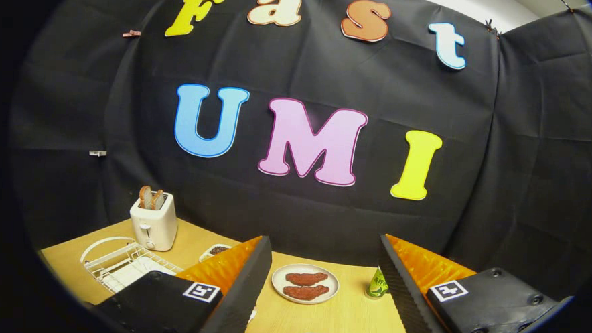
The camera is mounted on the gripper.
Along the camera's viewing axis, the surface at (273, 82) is 738 millimetres out.
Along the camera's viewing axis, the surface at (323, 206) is 796 millimetres out.
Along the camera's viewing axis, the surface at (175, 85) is 771 millimetres out.
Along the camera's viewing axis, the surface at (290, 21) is 693 millimetres out.
